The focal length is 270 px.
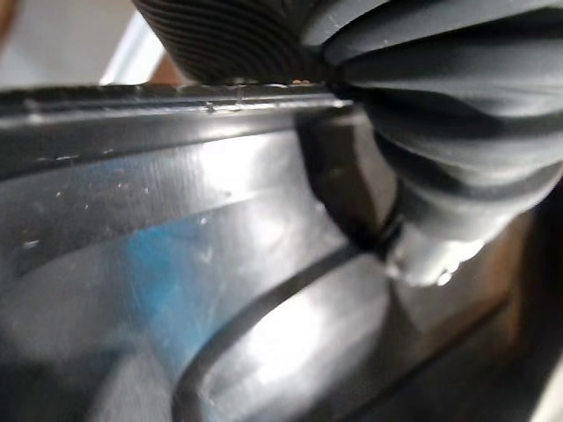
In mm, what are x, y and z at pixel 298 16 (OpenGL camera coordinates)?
(3, 58, -77)

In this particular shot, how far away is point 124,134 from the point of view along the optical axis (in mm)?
58

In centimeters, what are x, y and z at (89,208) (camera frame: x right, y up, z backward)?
(-4.6, 0.2, -6.1)

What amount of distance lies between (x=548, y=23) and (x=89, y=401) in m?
0.15

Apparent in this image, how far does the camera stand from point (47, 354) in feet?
0.20

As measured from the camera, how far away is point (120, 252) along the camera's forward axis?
0.226ft

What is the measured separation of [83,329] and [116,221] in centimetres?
2.8

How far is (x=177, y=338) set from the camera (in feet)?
0.34

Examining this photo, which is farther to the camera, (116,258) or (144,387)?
(144,387)

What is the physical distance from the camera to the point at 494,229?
3.00 inches

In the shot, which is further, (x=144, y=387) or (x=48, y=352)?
(x=144, y=387)

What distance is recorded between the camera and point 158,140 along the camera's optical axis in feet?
0.21

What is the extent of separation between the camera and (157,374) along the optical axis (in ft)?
0.34

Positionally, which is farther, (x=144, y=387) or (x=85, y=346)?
(x=144, y=387)

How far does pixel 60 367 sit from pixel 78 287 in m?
0.02

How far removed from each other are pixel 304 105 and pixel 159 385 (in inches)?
4.50

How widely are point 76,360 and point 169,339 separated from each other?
39mm

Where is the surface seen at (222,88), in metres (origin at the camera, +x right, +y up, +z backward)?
(-0.015, 0.029, -0.060)

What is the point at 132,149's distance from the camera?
0.06 meters

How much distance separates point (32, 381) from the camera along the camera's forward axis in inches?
2.42

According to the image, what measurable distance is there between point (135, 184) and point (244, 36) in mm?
50
